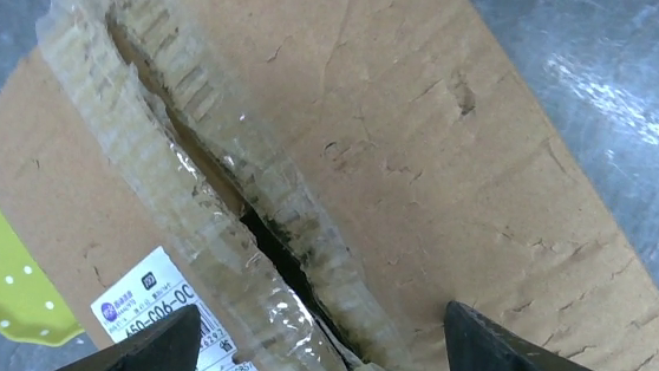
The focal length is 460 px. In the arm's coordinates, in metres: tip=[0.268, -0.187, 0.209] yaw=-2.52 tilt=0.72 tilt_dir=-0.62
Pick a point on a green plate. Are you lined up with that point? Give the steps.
Green plate: at (4, 287)
Spot straight below the gripper: (322, 312)
Offset right in the image ≈ -0.368 m
Offset up in the image ≈ -0.069 m, ignoring height (the point only appears above the landing spot because of the viewpoint)
Image right, in the arm's axes = (cos(yaw), sin(yaw)) = (cos(-2.52), sin(-2.52)) = (-0.813, -0.582)
Image up, in the arm's axes = (-sin(yaw), cos(yaw)) = (0.582, -0.813)
Move = offset right * image right + offset up * image up = -0.368 * (-0.813, -0.582) + (-0.069) * (0.582, -0.813) = (0.259, 0.270) m
New position = tip + move = (0.268, -0.187) + (0.259, 0.270) = (0.527, 0.083) m
Distance to move = sqrt(0.259^2 + 0.270^2) = 0.374 m
Lined up (within 0.02 m)? 0.374 >= 0.02, so no
